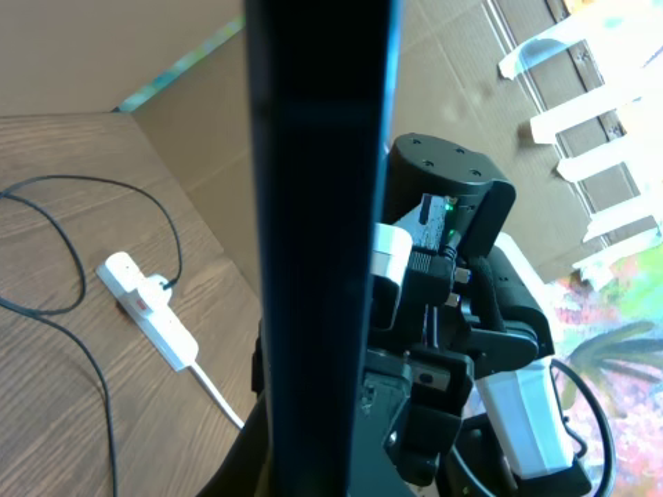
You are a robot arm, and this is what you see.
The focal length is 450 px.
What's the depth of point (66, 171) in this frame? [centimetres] 70.3
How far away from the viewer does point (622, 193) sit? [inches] 38.5
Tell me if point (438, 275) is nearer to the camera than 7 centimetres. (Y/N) N.
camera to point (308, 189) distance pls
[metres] 0.043
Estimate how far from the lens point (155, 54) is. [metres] 0.769
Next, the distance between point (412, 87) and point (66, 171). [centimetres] 66.5
